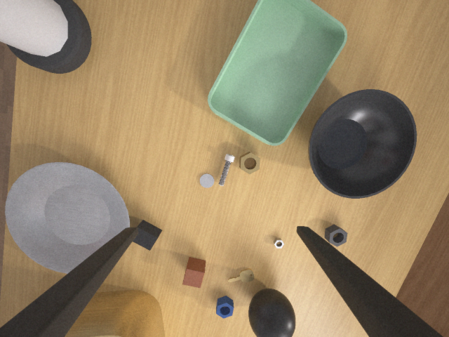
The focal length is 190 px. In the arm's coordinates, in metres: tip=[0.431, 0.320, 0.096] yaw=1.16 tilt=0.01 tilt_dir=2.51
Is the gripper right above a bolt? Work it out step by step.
Bolt: at (226, 168)
Where the gripper would land: (218, 172)
Gap right in the image ≈ 0.011 m
Gap up in the image ≈ 0.006 m
Image right, in the arm's axes = (cos(yaw), sin(yaw)) = (cos(1.16), sin(1.16)) = (0.399, 0.917)
Image up, in the arm's axes = (-sin(yaw), cos(yaw)) = (-0.917, 0.399)
Move = gap right × image right + gap up × image up = 0.011 × (0.399, 0.917) + 0.006 × (-0.917, 0.399) = (-0.001, 0.012) m
Goal = tip + move = (0.431, 0.320) + (-0.001, 0.012) = (0.430, 0.332) m
Length of the move = √((-0.001)² + 0.012²) = 0.012 m
Lined up (within 0.02 m)? 0.012 < 0.02, so yes
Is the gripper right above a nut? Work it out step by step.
Nut: at (253, 167)
Where the gripper would land: (218, 172)
Gap right in the image ≈ 0.047 m
Gap up in the image ≈ 0.009 m
Image right, in the arm's axes = (cos(yaw), sin(yaw)) = (cos(1.16), sin(1.16)) = (0.399, 0.917)
Image up, in the arm's axes = (-sin(yaw), cos(yaw)) = (-0.917, 0.399)
Move = gap right × image right + gap up × image up = 0.047 × (0.399, 0.917) + 0.009 × (-0.917, 0.399) = (0.011, 0.047) m
Goal = tip + move = (0.431, 0.320) + (0.011, 0.047) = (0.442, 0.367) m
Length of the move = √(0.011² + 0.047²) = 0.048 m
Lined up (within 0.02 m)? 0.048 ≥ 0.02, so no
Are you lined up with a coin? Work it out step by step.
Coin: at (207, 180)
Where the gripper would land: (218, 172)
Gap right in the image ≈ -0.015 m
Gap up in the image ≈ -0.012 m
Image right, in the arm's axes = (cos(yaw), sin(yaw)) = (cos(1.16), sin(1.16)) = (0.399, 0.917)
Image up, in the arm's axes = (-sin(yaw), cos(yaw)) = (-0.917, 0.399)
Move = gap right × image right + gap up × image up = -0.015 × (0.399, 0.917) + (-0.012) × (-0.917, 0.399) = (0.005, -0.019) m
Goal = tip + move = (0.431, 0.320) + (0.005, -0.019) = (0.436, 0.301) m
Length of the move = √(0.005² + (-0.019)²) = 0.01965 m
Lined up (within 0.02 m)? 0.01965 < 0.02, so yes
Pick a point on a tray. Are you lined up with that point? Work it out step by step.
Tray: at (276, 67)
Where the gripper would land: (218, 172)
Gap right in the image ≈ 0.073 m
Gap up in the image ≈ 0.135 m
Image right, in the arm's axes = (cos(yaw), sin(yaw)) = (cos(1.16), sin(1.16)) = (0.399, 0.917)
Image up, in the arm's axes = (-sin(yaw), cos(yaw)) = (-0.917, 0.399)
Move = gap right × image right + gap up × image up = 0.073 × (0.399, 0.917) + 0.135 × (-0.917, 0.399) = (-0.095, 0.121) m
Goal = tip + move = (0.431, 0.320) + (-0.095, 0.121) = (0.336, 0.441) m
Length of the move = √((-0.095)² + 0.121²) = 0.154 m
Lined up (within 0.02 m)? 0.154 ≥ 0.02, so no
